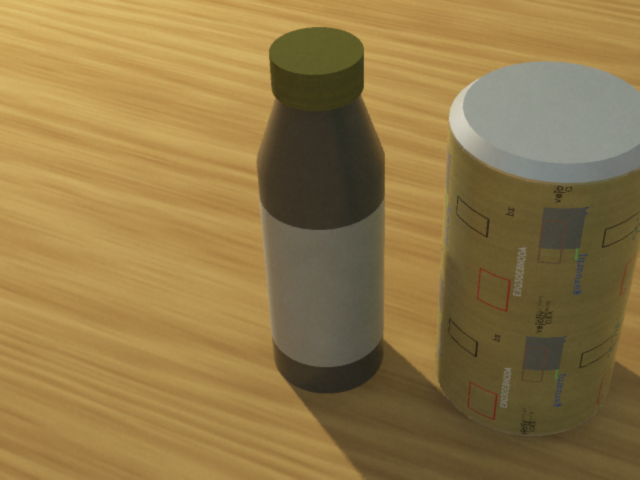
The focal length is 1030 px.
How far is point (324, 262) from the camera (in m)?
0.35
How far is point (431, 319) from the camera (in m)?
0.42
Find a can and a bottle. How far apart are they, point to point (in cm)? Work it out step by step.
Can: pixel (537, 244), depth ≈ 31.5 cm
Bottle: pixel (322, 213), depth ≈ 33.9 cm
Gap across the image ≈ 6.6 cm
Depth gap = 33.9 - 31.5 = 2.4 cm
Total distance = √(gap across the image² + depth gap²) = √(6.6² + 2.4²) = 7.0 cm
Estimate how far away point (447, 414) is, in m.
0.39
